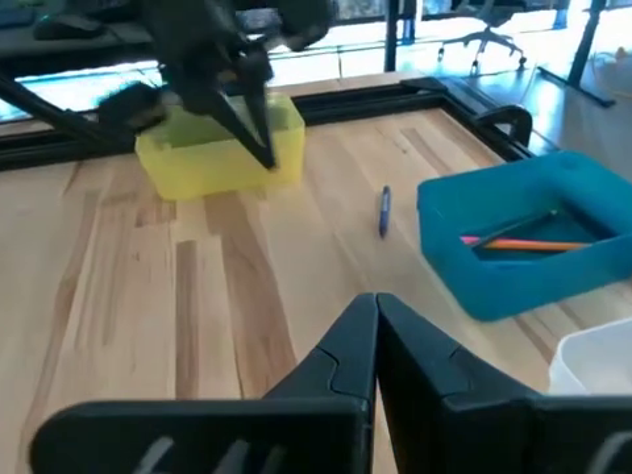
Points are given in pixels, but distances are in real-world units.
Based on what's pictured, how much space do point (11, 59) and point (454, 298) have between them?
898mm

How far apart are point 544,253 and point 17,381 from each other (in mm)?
447

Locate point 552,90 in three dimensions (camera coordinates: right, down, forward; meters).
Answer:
(1.700, -1.056, 2.958)

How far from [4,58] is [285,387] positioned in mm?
994

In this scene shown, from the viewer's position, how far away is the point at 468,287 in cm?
33.0

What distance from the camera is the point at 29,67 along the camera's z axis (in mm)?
825

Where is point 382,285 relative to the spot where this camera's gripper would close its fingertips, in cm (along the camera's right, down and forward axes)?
(4.3, 2.4, 26.9)

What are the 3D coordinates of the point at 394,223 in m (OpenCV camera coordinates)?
(0.083, -0.015, 0.444)

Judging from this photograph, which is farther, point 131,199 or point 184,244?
point 131,199

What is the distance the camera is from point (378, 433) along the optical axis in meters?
0.273

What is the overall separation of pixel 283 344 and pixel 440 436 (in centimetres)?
28.4

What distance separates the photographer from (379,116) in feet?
2.143

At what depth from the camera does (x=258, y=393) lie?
30.2 cm

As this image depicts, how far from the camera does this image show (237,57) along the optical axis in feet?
1.071

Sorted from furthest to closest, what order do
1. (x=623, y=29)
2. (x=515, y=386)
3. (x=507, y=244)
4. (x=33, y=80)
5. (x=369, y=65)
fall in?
1. (x=623, y=29)
2. (x=369, y=65)
3. (x=33, y=80)
4. (x=507, y=244)
5. (x=515, y=386)

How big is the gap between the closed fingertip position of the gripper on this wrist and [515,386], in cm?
5.0

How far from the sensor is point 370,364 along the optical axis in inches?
2.68

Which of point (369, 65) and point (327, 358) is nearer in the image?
point (327, 358)

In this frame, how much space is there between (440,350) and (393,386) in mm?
17

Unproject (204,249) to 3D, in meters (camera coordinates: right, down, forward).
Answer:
(-0.109, 0.012, 0.427)

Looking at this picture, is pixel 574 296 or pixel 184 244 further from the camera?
pixel 184 244

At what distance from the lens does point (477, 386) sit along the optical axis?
0.060m

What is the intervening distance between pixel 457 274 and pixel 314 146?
1.026ft

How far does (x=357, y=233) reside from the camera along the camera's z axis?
1.422 ft

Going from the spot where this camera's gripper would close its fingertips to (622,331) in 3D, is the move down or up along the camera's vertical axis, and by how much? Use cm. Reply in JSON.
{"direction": "down", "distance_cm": 4.0}

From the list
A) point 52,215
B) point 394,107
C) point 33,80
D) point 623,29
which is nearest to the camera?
point 52,215

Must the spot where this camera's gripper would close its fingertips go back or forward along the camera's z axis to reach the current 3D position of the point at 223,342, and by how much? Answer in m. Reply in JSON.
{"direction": "forward", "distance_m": 0.229}
